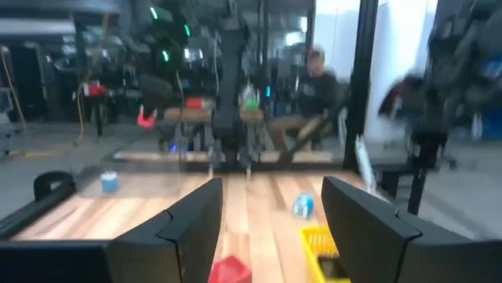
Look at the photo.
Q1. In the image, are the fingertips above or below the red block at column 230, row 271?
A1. The fingertips appear above the red block at column 230, row 271 in the image.

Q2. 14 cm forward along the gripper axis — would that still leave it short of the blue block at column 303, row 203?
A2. Yes

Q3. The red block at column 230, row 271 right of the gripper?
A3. No

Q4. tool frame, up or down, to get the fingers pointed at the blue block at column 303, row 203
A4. Move down.

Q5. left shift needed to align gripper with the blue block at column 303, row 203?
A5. No

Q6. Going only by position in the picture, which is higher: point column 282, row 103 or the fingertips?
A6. In the picture, point column 282, row 103 appears higher than the fingertips.

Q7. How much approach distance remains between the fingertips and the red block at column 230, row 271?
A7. Still 6.3 in.

